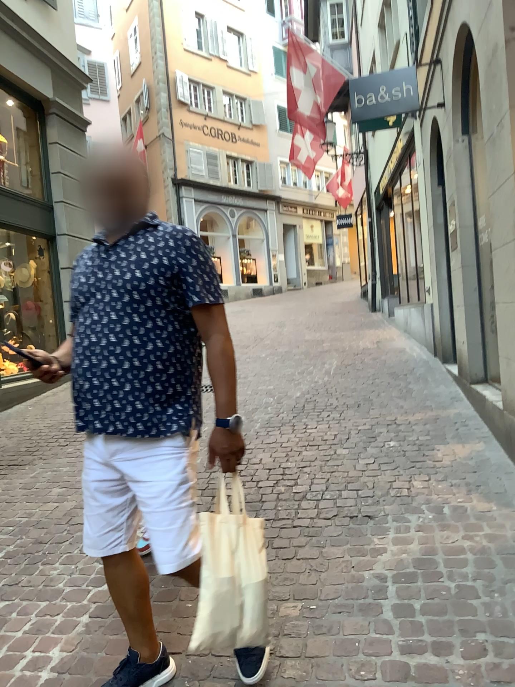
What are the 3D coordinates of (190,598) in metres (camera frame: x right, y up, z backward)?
(-0.26, -1.03, -2.25)

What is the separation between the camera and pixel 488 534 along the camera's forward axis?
2.53 meters

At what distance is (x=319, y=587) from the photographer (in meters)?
2.25

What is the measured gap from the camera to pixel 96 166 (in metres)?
1.78

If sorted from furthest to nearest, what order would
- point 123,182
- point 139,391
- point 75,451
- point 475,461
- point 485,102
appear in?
point 75,451, point 475,461, point 485,102, point 123,182, point 139,391

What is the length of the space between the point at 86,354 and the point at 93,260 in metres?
0.31

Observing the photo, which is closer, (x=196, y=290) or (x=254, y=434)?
(x=196, y=290)

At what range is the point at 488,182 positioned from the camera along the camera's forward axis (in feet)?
10.9

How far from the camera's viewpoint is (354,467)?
353 centimetres

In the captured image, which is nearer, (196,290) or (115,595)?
(196,290)

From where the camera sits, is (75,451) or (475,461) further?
(75,451)

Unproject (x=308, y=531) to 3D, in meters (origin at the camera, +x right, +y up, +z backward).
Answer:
(0.25, -0.94, -2.74)

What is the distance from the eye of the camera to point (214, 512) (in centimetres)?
156

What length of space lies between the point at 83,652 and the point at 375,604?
106 cm

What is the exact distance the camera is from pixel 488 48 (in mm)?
3070

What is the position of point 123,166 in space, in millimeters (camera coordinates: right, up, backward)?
(-399, 509, -1716)

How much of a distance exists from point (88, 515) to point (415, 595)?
4.08 ft

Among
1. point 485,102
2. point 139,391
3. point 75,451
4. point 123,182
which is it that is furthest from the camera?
point 75,451

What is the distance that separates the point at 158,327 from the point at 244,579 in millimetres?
723

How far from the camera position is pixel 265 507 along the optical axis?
3.09m

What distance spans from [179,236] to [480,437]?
9.60 ft

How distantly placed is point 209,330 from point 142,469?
0.46m

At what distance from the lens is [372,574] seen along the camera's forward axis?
7.54ft
